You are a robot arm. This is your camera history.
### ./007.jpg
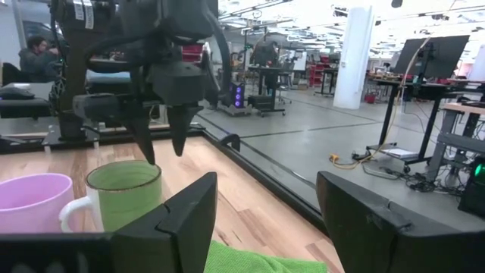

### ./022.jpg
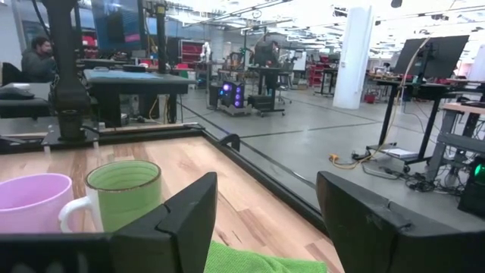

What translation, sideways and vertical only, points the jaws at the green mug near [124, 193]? 144 mm left, 99 mm down
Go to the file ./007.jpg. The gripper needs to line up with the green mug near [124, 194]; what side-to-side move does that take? 144 mm left
